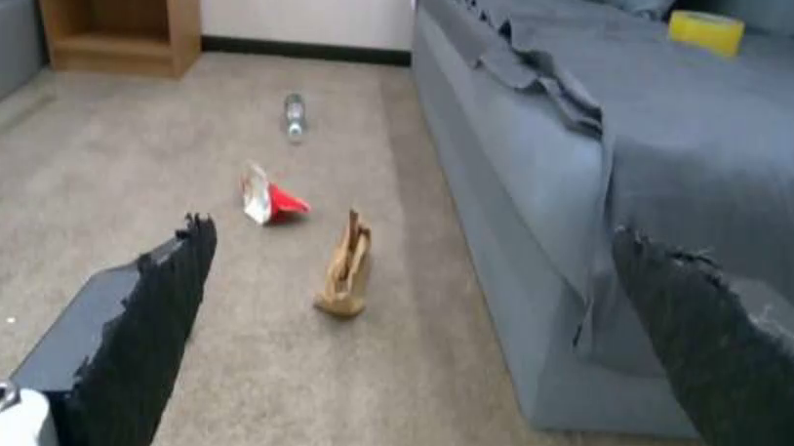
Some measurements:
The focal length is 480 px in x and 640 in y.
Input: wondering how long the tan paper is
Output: Approx. 15.0 cm.
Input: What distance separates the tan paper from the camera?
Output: Approx. 75.6 cm.
